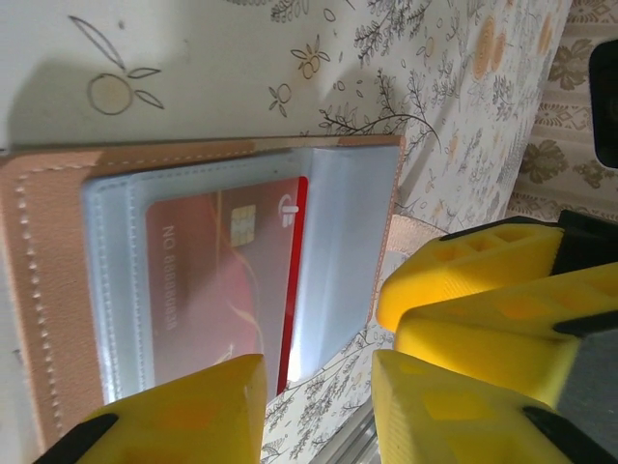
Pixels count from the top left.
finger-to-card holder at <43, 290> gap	6.2 cm
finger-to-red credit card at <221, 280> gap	3.5 cm
